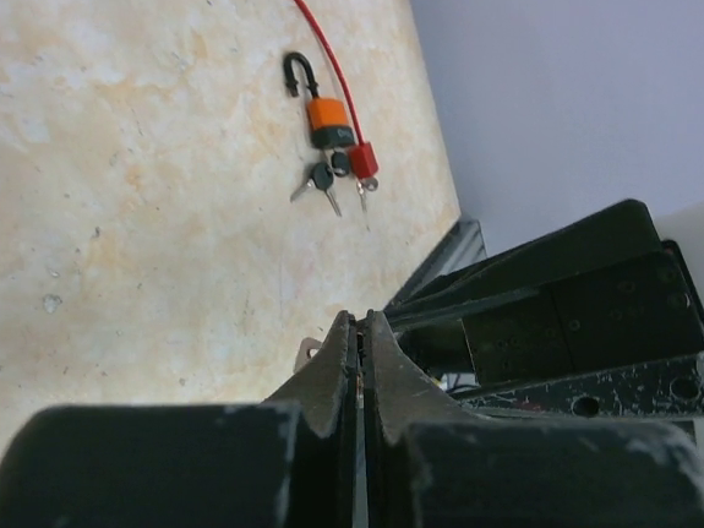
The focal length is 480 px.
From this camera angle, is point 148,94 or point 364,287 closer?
point 148,94

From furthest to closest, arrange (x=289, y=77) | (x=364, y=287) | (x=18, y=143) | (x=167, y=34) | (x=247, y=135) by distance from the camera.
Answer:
(x=364, y=287)
(x=289, y=77)
(x=247, y=135)
(x=167, y=34)
(x=18, y=143)

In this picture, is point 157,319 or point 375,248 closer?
point 157,319

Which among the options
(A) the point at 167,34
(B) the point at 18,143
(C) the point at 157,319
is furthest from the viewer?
(A) the point at 167,34

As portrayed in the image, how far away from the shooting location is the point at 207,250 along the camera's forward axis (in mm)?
319

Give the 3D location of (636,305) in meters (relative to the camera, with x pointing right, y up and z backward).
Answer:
(0.103, -0.015, -0.170)

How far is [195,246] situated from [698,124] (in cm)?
64.6

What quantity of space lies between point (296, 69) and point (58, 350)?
0.298 m

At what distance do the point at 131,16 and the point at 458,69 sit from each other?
53.0 cm

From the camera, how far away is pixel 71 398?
0.791 ft

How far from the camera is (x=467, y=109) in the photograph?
72.4 centimetres

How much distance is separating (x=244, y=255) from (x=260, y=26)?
0.188m

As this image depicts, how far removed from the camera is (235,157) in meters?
0.348

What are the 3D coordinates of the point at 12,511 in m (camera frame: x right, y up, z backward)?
(-0.021, -0.016, -0.030)

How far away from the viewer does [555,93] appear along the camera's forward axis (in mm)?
663

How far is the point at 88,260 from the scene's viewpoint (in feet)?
0.825

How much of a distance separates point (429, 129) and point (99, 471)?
67.5 cm

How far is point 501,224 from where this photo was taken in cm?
78.3

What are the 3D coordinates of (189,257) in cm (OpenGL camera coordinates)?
(-10.3, 0.4, -30.6)

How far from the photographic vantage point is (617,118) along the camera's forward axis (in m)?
0.642

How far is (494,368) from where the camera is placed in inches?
7.45

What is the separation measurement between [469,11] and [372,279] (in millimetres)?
434

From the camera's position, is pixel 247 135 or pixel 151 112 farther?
pixel 247 135
